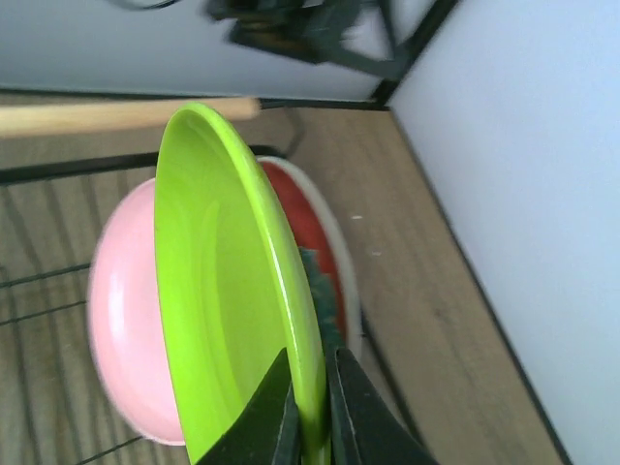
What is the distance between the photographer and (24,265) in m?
0.371

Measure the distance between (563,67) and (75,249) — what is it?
612 mm

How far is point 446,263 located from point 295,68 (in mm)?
399

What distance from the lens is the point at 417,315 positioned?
51.7cm

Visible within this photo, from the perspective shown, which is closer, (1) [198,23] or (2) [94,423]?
(2) [94,423]

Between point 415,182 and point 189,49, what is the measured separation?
0.408m

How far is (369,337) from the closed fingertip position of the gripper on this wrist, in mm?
398

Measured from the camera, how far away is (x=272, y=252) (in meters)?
0.074

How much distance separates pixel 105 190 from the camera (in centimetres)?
43.8

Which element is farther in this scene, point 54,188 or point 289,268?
point 54,188

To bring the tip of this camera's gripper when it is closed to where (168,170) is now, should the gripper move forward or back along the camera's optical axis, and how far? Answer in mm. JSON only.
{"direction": "forward", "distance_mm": 72}

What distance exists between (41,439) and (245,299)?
0.299m

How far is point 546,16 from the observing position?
0.476m

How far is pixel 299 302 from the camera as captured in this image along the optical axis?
72 millimetres

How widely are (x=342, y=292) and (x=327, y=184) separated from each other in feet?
1.128

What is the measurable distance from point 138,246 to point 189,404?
7.36 inches

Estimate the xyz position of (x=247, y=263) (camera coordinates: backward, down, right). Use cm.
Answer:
(-14.5, 1.2, -2.3)

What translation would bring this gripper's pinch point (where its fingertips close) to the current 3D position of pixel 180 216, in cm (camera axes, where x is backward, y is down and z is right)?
(-8.4, -4.2, -6.2)

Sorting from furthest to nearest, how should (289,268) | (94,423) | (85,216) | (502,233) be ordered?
(502,233) → (85,216) → (94,423) → (289,268)

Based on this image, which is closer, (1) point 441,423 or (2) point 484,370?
(1) point 441,423

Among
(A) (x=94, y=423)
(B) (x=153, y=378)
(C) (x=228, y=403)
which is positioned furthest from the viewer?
(A) (x=94, y=423)

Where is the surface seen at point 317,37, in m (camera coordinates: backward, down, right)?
(-0.185, -0.096, 0.005)

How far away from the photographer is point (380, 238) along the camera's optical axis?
1.827 feet

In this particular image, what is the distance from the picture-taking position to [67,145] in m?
0.446

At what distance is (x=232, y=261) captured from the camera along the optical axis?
157 mm

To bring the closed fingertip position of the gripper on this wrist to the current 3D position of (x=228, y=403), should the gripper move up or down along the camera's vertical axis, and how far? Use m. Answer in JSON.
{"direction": "down", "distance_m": 0.041}

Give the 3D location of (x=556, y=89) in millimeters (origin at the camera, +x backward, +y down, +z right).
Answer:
(-477, -182, 317)
